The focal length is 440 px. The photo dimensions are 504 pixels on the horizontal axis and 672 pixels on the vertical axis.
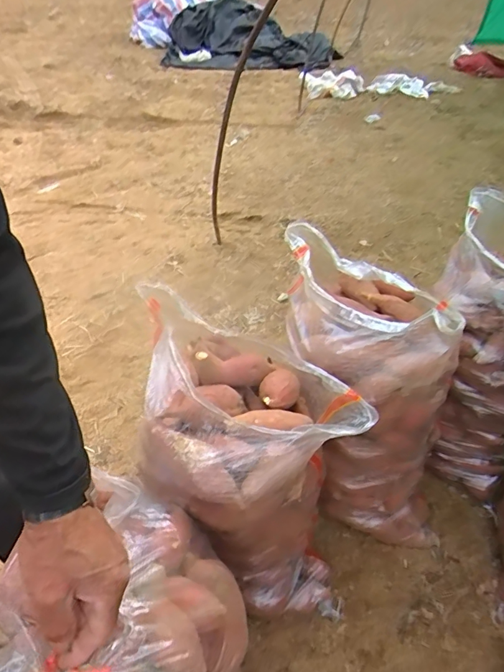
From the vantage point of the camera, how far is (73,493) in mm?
370

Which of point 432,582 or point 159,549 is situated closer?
point 159,549

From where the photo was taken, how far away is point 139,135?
264.5 cm

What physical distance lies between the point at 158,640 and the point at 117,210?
6.202 ft

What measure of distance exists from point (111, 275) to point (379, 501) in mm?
1306

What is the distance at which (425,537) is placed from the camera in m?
0.98

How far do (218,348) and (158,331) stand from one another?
0.379 feet

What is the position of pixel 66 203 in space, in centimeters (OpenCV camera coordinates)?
(-89.4, -63.8, 212.6)

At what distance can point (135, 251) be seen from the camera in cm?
177.7

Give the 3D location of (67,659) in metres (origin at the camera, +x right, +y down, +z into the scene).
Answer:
(-0.160, 0.282, 0.383)

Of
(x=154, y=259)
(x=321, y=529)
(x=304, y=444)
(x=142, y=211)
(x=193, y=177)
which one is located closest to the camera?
(x=304, y=444)

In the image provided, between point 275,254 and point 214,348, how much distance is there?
1.04m

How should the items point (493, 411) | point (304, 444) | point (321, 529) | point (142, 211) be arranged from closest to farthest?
point (304, 444) → point (493, 411) → point (321, 529) → point (142, 211)

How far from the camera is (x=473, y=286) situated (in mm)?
793

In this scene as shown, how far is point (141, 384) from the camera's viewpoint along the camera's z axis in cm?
130.0

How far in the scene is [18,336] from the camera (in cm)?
34.7

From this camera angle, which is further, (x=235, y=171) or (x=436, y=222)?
(x=235, y=171)

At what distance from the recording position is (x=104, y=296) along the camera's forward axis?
5.567 feet

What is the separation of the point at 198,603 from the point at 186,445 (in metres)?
0.17

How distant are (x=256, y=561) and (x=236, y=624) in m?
0.22

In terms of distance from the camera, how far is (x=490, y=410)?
870 mm

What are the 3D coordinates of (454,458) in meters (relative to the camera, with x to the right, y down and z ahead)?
(0.477, 0.288, 1.037)

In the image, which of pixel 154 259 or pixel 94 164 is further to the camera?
pixel 94 164
